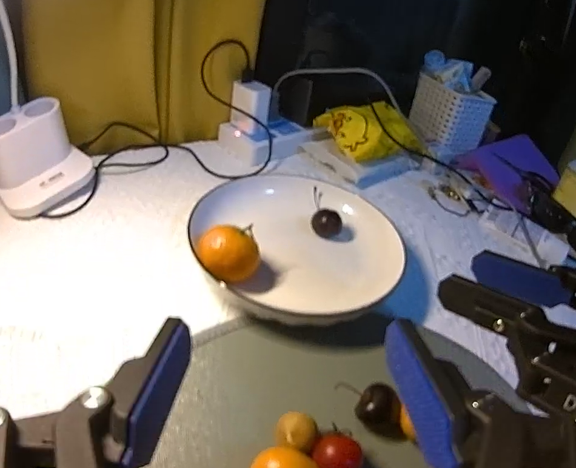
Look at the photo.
Q1. How far is the spot at (108,330) from me, looking through this camera? Measure in centimetres.
A1. 22.5

Q2. Could you tell me how far apart the spot at (330,85) and the spot at (108,330) really are? Measure in centimetres.
A2. 39.2

Q3. How distant is the spot at (296,57) from the spot at (117,292)? Measure in centimetres.
A3. 41.2

Q4. Quick one: depth of the spot at (296,57)? Measure in centimetres.
A4. 49.8

Q5. Measured from the camera, is the spot at (173,243) farther than the spot at (330,85)?
A5. no

Q6. how far is the spot at (173,243) from the spot at (279,50) in real life
Measure in centimetres.
A6. 33.0

Q7. depth of the spot at (462,431)
Measure in centimetres.
A7. 6.6

Q8. what is distance of the spot at (117,292) to the camera
Measure in centimetres.
A8. 25.2

